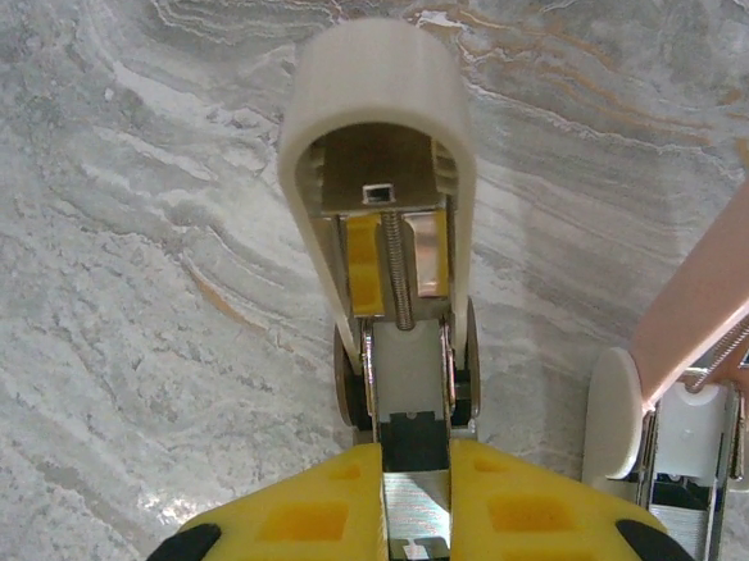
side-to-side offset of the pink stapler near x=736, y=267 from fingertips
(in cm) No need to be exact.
4 centimeters right

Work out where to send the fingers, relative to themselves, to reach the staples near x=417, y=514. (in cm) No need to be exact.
0 centimeters left, 1 centimeter down and 0 centimeters back

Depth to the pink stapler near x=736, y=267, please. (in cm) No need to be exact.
6 centimeters

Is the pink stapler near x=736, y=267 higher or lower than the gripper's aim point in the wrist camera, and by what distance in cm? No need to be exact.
5 centimeters up

